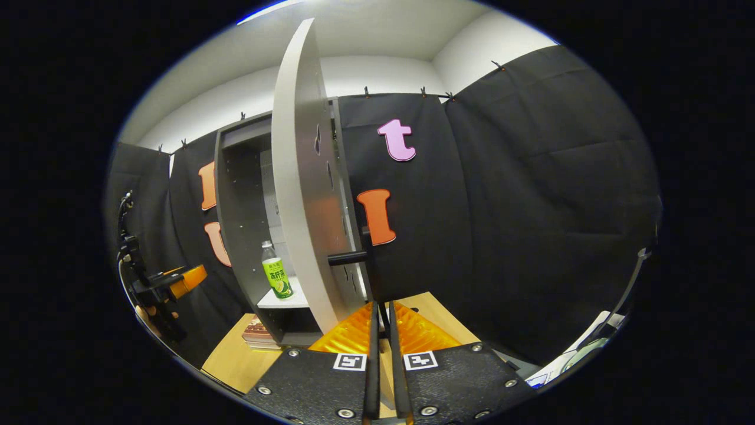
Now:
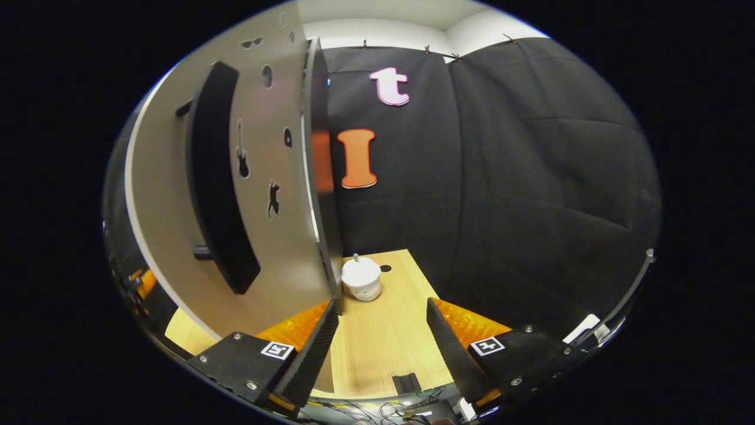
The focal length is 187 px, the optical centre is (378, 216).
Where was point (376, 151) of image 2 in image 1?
[393, 209]
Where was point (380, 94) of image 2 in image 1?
[390, 151]
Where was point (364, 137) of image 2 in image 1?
[381, 196]
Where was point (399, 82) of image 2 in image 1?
[404, 135]
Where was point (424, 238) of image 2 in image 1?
[443, 279]
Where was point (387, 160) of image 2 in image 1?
[403, 215]
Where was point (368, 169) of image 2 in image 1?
[387, 226]
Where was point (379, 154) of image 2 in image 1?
[396, 211]
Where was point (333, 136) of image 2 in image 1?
[354, 198]
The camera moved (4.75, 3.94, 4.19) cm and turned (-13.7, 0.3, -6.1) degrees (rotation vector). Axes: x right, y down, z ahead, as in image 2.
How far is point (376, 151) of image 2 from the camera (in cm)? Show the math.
In image 1: (393, 209)
Lens distortion: too large to triangulate
Depth by eye ≈ 39.9 cm
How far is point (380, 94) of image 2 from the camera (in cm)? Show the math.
In image 1: (390, 151)
Lens distortion: too large to triangulate
Depth by eye ≈ 34.8 cm
